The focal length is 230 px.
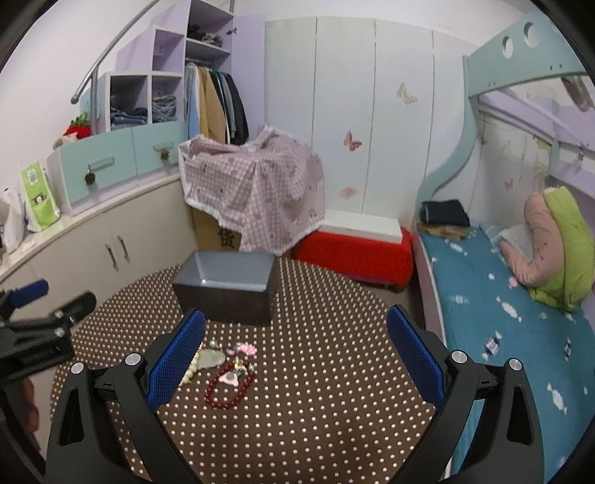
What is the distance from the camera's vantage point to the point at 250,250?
94.8cm

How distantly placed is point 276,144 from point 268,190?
54.0 centimetres

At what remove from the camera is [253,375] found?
9.53 inches

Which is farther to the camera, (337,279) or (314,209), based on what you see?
(314,209)

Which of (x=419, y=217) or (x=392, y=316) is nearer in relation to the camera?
(x=392, y=316)

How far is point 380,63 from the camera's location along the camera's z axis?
1.043 meters

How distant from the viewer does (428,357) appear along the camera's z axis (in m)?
0.067

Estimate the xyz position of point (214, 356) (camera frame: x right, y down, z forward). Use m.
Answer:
(-0.100, 0.137, 0.255)

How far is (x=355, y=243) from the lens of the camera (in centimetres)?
133.3

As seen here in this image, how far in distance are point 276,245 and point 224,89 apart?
1.071 meters

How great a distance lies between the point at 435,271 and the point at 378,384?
0.883 m

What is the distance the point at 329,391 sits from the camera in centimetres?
22.4

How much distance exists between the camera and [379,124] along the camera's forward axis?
1.264 meters

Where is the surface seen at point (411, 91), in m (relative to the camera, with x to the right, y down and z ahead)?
(0.753, -0.999, 1.073)

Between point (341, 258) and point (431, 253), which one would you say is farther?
point (341, 258)

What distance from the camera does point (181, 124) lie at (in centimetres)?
101.8

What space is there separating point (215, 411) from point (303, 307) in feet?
0.670

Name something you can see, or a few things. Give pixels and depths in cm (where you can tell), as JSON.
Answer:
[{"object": "dark open box", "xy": [227, 292], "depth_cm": 28.7}, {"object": "red stool", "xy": [353, 253], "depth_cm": 136.5}, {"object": "dark red bead bracelet", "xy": [229, 389]}, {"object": "pale bead bracelet", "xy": [190, 371]}, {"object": "blue sheet", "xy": [502, 317]}, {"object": "brown dotted table", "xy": [316, 391], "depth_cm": 22.6}]
